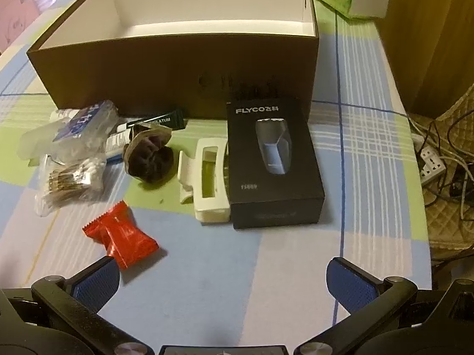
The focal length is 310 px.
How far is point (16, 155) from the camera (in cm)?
37.8
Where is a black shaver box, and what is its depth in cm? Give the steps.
Position in the image: (274, 174)
Endpoints: (228, 165), (315, 159)
Span in the image = sqrt((315 - 228)**2 + (165 - 159)**2) = 87 px
Actual span ~ 7.9 cm
Distance = focal length * actual span / span in the image = 310 * 7.9 / 87 = 28.1 cm
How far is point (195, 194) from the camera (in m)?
0.284
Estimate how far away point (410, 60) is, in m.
0.704
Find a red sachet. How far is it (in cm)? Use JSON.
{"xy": [112, 230], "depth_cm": 26.9}
